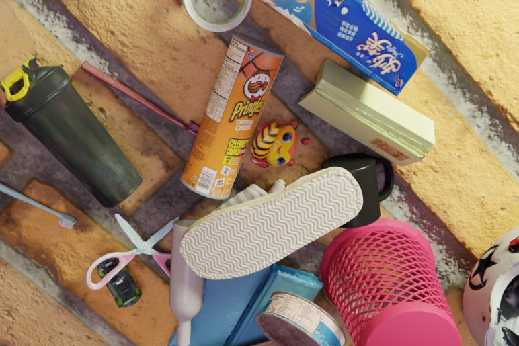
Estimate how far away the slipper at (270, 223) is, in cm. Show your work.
Opposite edges: (184, 260), (362, 191)
Physical size parallel to the image plane ≈ 27.0 cm
Apparent size = √((362 - 184)² + (260 - 191)²) = 191 px
Focal length ≈ 620 px
Depth = focal length × physical size / apparent size = 620 × 27.0 / 191 = 87.6 cm
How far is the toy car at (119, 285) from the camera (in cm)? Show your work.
Opposite edges: (105, 260), (133, 305)
Physical size parallel to the image plane ≈ 8.3 cm
Apparent size = √((133 - 105)² + (305 - 260)²) = 53 px
Depth = focal length × physical size / apparent size = 620 × 8.3 / 53 = 97.1 cm
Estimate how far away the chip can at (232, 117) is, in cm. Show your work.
Opposite edges: (257, 43), (200, 195)
Physical size parallel to the image plane ≈ 22.5 cm
Apparent size = √((257 - 200)² + (195 - 43)²) = 162 px
Depth = focal length × physical size / apparent size = 620 × 22.5 / 162 = 86.1 cm
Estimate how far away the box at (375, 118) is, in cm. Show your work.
Opposite edges: (316, 78), (432, 148)
Physical size parallel to the image plane ≈ 18.8 cm
Apparent size = √((432 - 316)² + (148 - 78)²) = 135 px
Depth = focal length × physical size / apparent size = 620 × 18.8 / 135 = 86.3 cm
